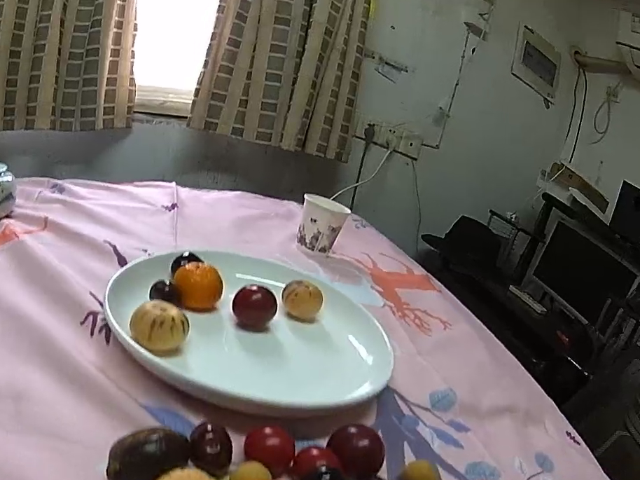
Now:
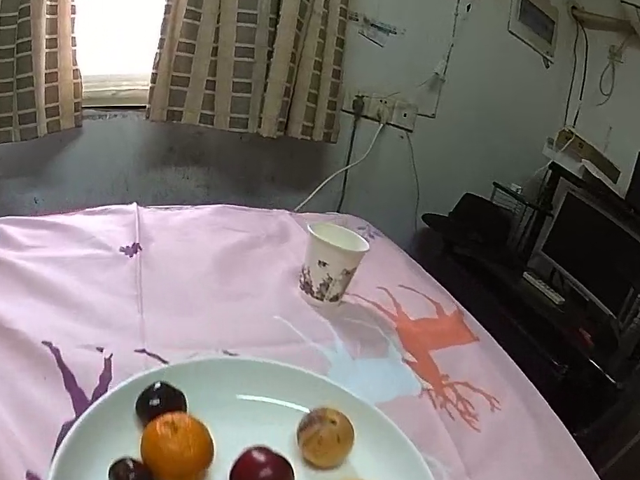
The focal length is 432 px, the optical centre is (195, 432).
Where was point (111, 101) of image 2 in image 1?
[158, 109]
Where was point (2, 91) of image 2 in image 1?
[69, 87]
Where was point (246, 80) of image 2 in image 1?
[273, 101]
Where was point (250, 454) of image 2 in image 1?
[246, 287]
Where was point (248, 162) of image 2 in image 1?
[270, 174]
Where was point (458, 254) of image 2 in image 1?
[452, 269]
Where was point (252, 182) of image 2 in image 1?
[272, 192]
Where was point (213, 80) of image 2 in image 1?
[246, 99]
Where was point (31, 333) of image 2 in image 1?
[95, 237]
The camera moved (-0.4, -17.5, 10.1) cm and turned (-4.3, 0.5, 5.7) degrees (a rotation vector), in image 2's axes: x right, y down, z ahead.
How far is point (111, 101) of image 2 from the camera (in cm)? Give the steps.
Match in image 1: (158, 109)
Lens distortion: too large to triangulate
Depth ≈ 79.1 cm
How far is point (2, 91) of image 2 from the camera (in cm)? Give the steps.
Match in image 1: (69, 87)
Lens distortion: too large to triangulate
Depth ≈ 64.2 cm
